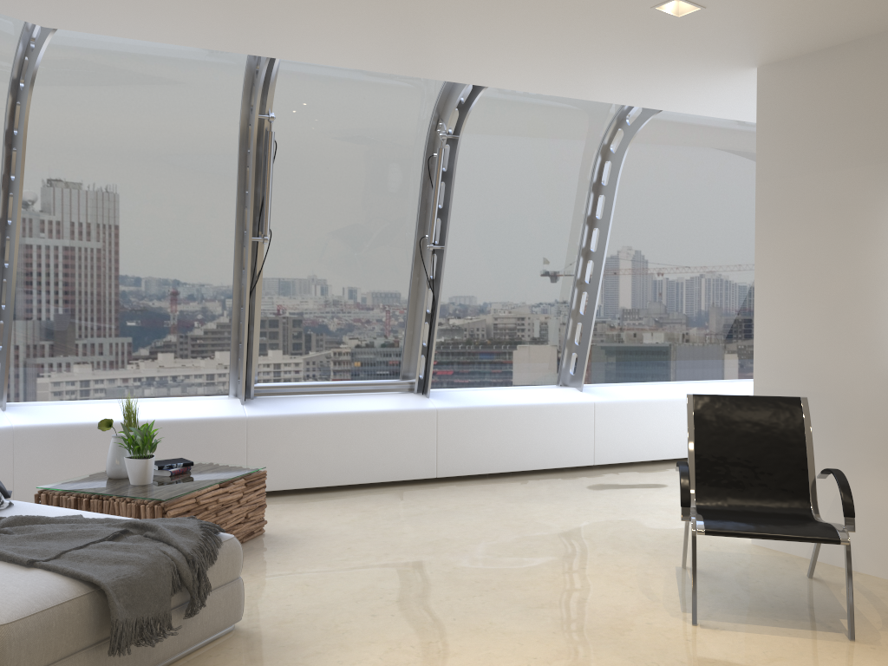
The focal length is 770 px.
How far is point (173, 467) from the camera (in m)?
4.656
